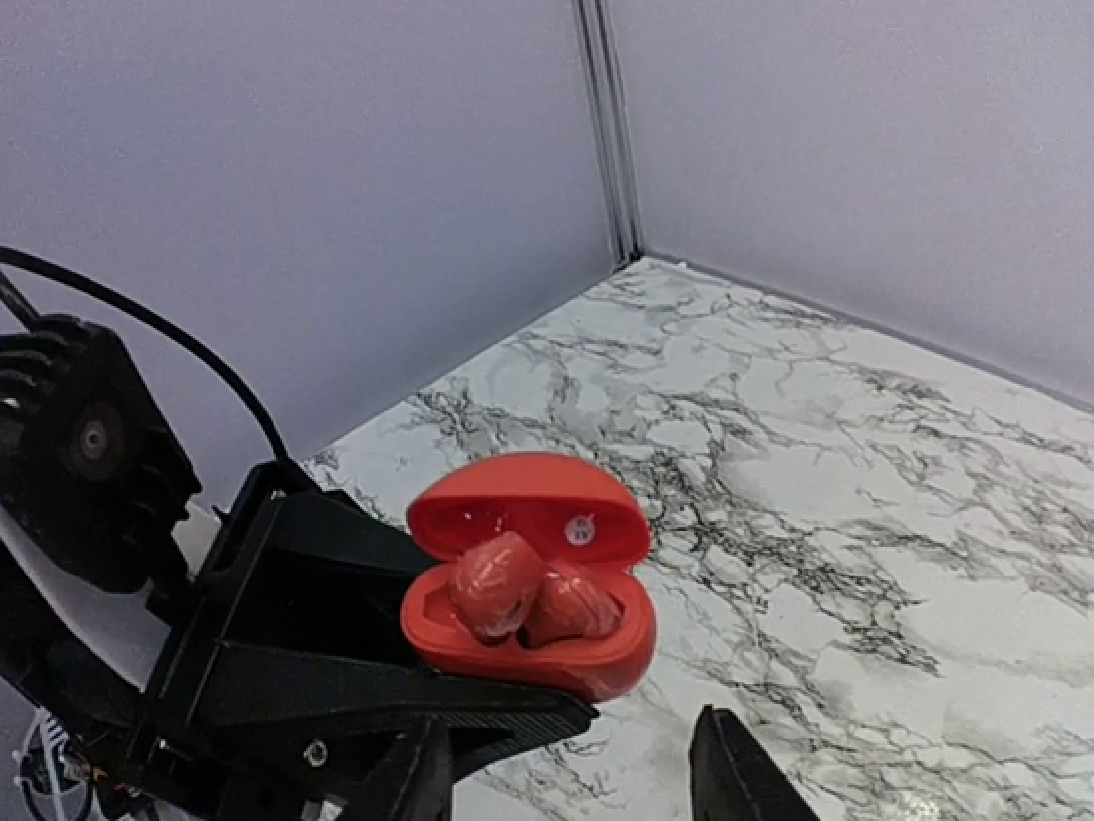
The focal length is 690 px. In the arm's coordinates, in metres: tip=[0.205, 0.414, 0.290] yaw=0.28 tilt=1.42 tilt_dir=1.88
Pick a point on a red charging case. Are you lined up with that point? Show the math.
Red charging case: pixel (571, 511)
Where the gripper would land if lowered straight down: below the picture
Gap right in the picture ≈ 0.002 m
Gap up in the picture ≈ 0.043 m
Picture right, in the arm's axes = (cos(yaw), sin(yaw)) = (cos(0.28), sin(0.28)) = (0.961, 0.276)
Picture up, in the arm's axes = (-sin(yaw), cos(yaw)) = (-0.276, 0.961)
Move = gap right × picture right + gap up × picture up = 0.002 × (0.961, 0.276) + 0.043 × (-0.276, 0.961) = (-0.010, 0.042) m
Target = tip + move = (0.205, 0.414) + (-0.010, 0.042) = (0.195, 0.456) m
Distance to move = √((-0.010)² + 0.042²) = 0.043 m
Lined up (within 0.02 m)? 0.043 ≥ 0.02, so no
